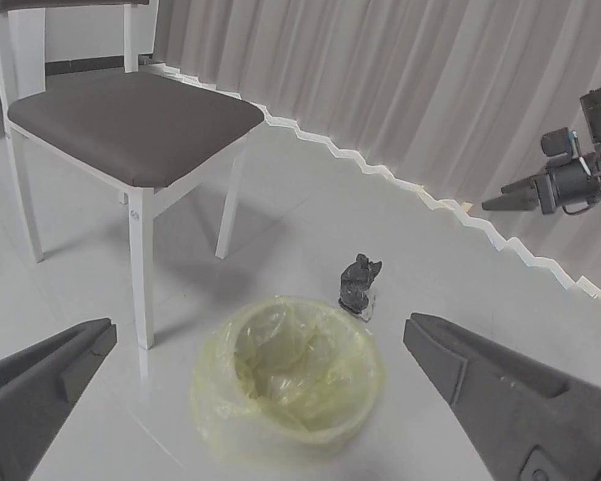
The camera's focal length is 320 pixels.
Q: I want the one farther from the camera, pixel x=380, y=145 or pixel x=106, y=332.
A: Pixel x=380, y=145
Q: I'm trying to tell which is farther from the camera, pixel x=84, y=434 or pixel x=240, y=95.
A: Pixel x=240, y=95
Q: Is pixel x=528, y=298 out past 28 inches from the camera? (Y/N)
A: Y
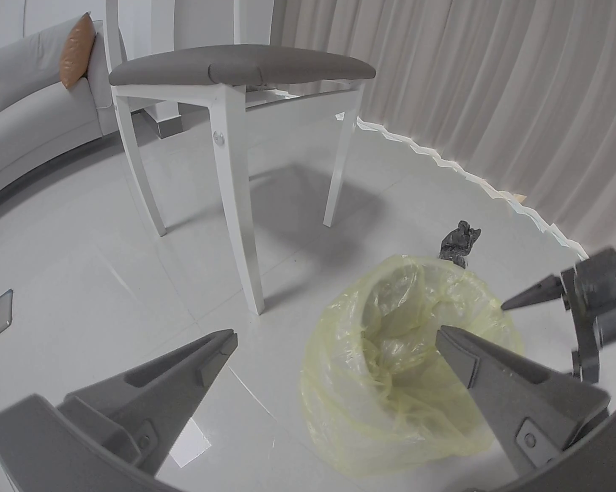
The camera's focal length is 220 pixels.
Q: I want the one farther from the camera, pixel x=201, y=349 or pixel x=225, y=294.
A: Pixel x=225, y=294
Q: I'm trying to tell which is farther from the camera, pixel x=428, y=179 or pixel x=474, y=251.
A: Pixel x=428, y=179
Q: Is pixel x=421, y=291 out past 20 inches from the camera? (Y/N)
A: N
